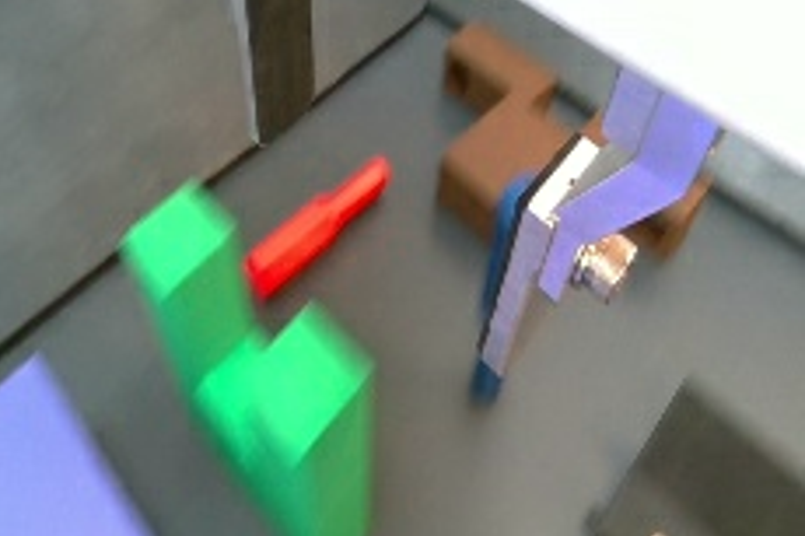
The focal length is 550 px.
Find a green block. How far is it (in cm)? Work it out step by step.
Location: (183, 257)
Edge pixels: (149, 307), (238, 265)
Apparent span = sqrt((238 - 149)^2 + (307 - 265)^2) = 98 px
Real span ≈ 3.6 cm
Depth = focal length * real span / apparent span = 550 * 3.6 / 98 = 20.2 cm
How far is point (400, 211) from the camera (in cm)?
35.2
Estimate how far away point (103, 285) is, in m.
0.329
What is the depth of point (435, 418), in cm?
28.1
